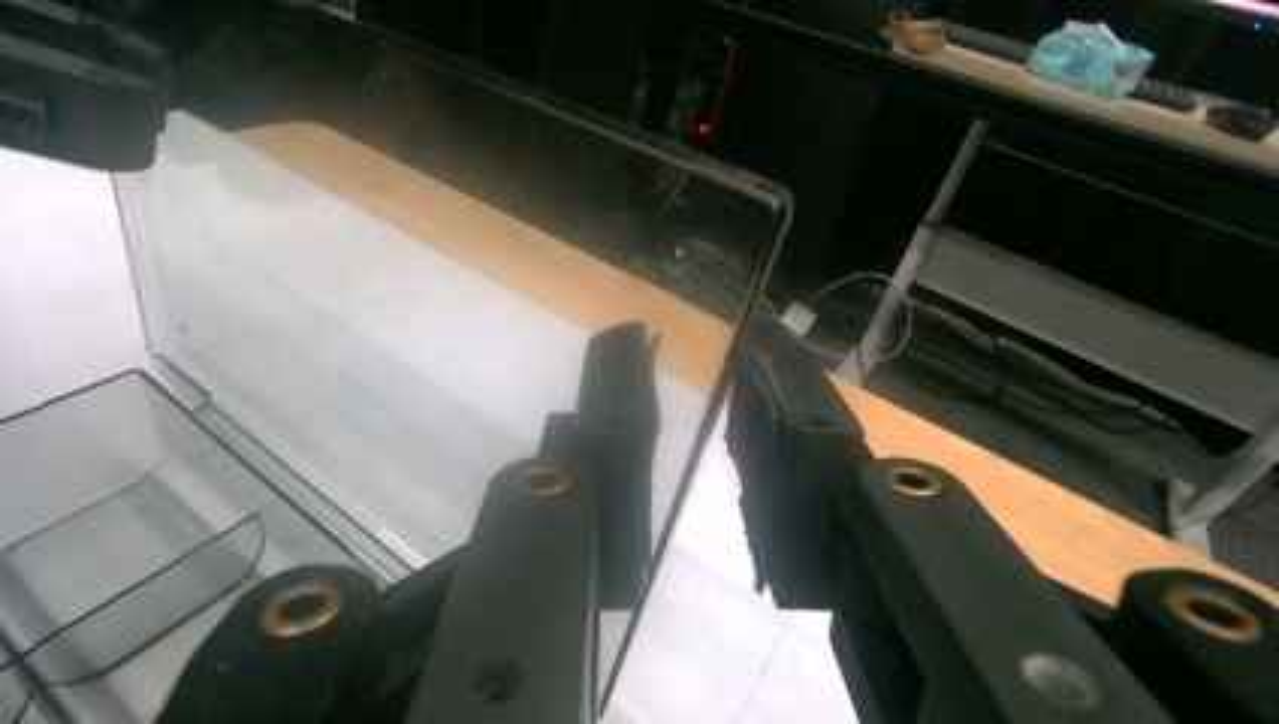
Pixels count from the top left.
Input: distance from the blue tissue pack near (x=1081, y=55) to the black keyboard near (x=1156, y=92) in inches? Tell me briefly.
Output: Around 6.9 in, point to point.
